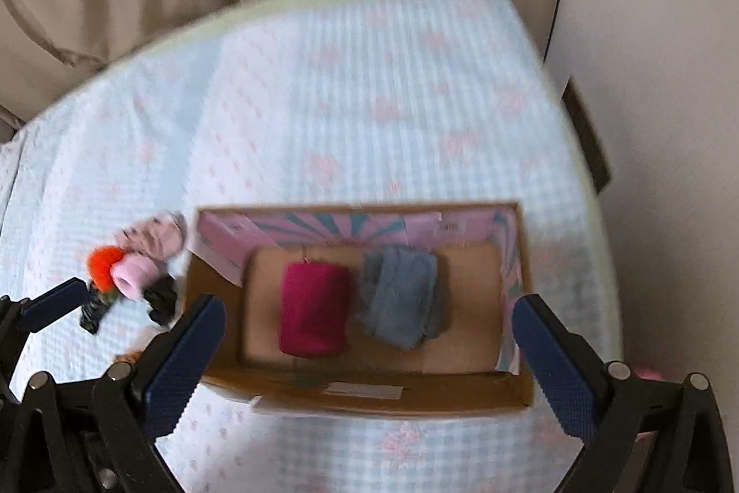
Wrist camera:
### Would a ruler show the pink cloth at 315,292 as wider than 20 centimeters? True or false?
false

